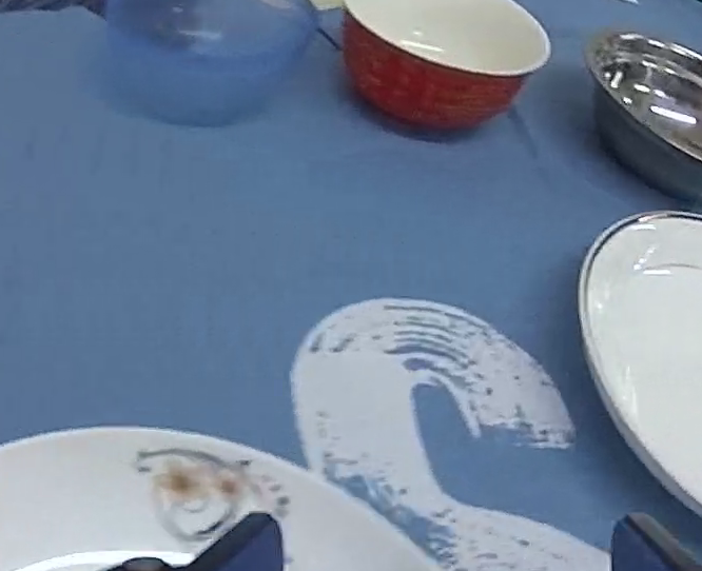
For this photo, is the surface at x=551, y=160 or the surface at x=1, y=390 closer to the camera?
(A) the surface at x=1, y=390
(B) the surface at x=551, y=160
A
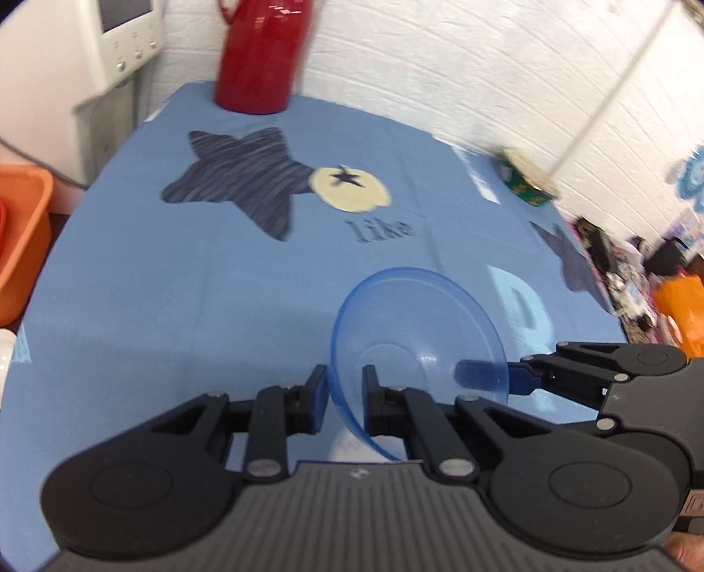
For this photo, is the surface at x=141, y=432 or the surface at x=110, y=194 closer to the camera?
(A) the surface at x=110, y=194
(B) the surface at x=141, y=432
B
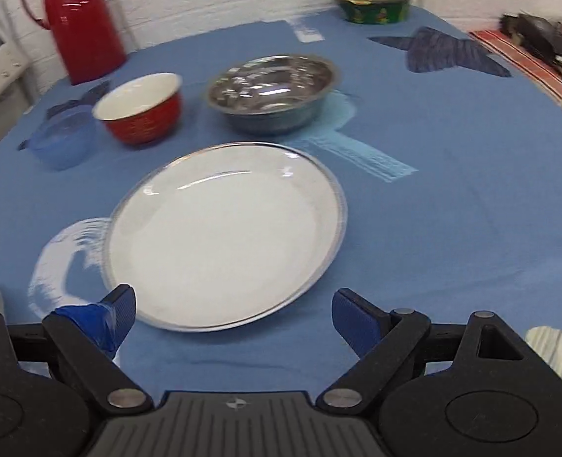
For this photo, is the surface at x=172, y=303 or the surface at x=357, y=375 closer to the camera?
(A) the surface at x=172, y=303
(B) the surface at x=357, y=375
B
